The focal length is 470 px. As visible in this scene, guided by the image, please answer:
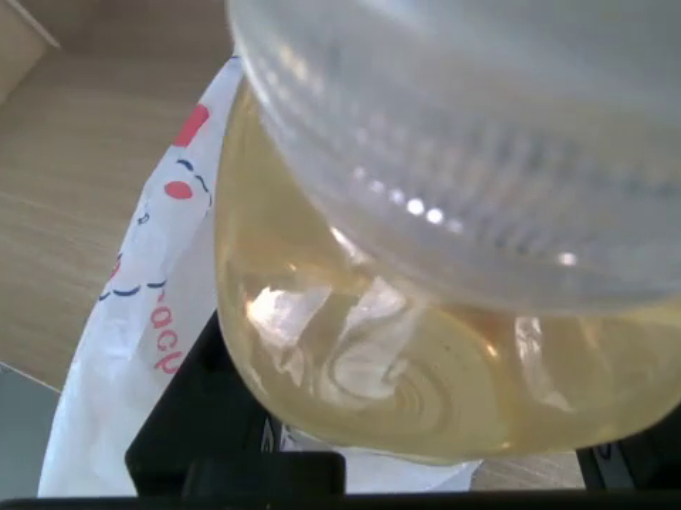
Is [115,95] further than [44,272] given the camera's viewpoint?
Yes

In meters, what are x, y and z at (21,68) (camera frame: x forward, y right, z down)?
(0.557, -0.368, -0.217)

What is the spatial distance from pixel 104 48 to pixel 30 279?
316 mm

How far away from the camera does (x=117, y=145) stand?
0.444 m

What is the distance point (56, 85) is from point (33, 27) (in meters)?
0.078

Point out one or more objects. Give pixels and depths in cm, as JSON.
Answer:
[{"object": "bag", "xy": [144, 312], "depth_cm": 17.9}]

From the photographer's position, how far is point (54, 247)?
39.1 cm

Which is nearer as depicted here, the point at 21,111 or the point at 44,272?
the point at 44,272

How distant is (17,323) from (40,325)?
0.022m

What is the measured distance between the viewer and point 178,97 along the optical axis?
1.507 feet

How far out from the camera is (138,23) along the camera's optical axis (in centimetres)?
56.7

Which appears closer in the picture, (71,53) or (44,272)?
(44,272)

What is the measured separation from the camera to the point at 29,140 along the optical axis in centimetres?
49.0

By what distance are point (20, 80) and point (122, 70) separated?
0.141 metres

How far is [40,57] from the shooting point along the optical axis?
1.870 feet

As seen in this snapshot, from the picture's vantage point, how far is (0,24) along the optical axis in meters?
0.529

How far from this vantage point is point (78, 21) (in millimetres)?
581

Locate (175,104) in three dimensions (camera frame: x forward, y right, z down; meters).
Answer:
(0.455, -0.158, -0.146)
